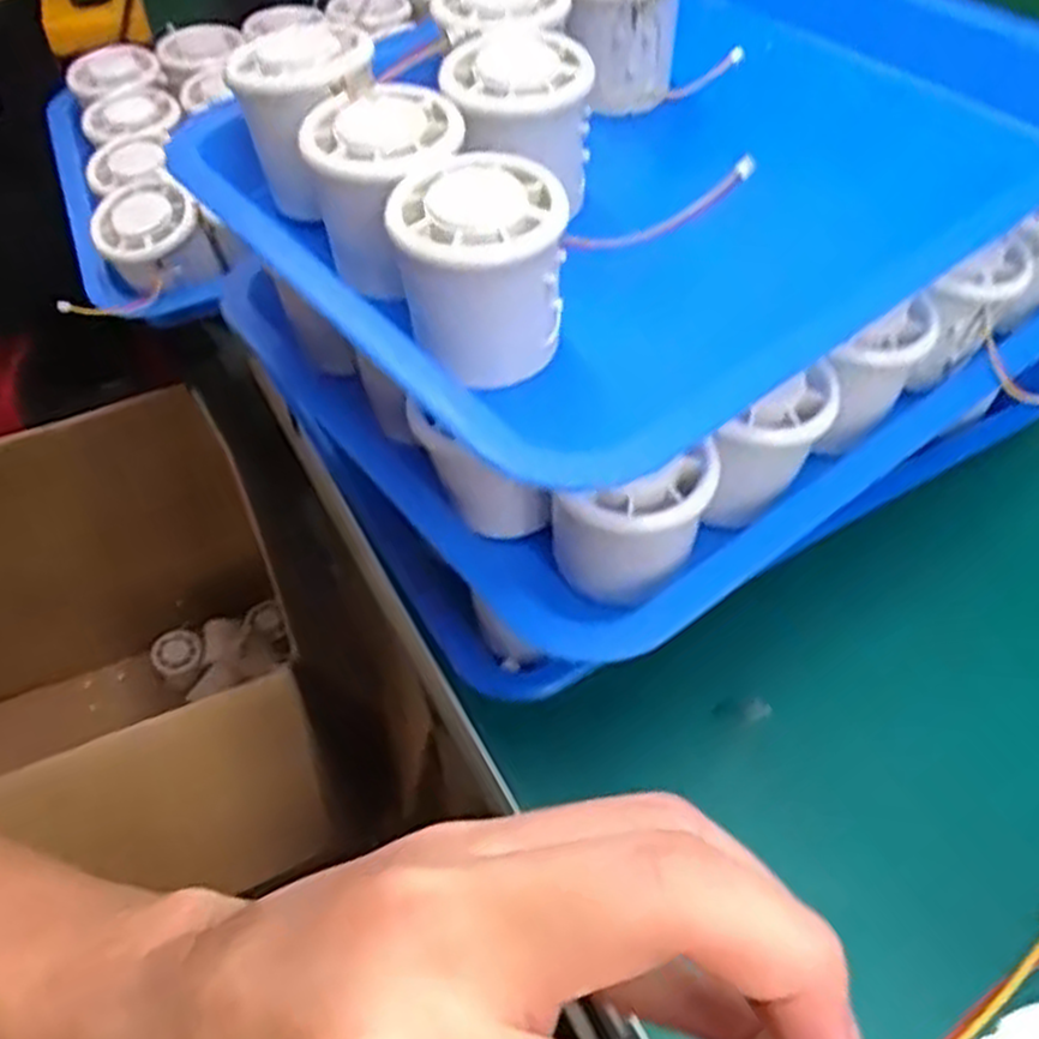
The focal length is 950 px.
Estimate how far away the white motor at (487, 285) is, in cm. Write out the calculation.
Opposite edges: (475, 152), (475, 390)
Real size ≈ 8.0 cm
Apparent size = 390 - 152 = 238 px
Distance from the camera = focal length · real size / apparent size = 950 · 8.0 / 238 = 31.9 cm
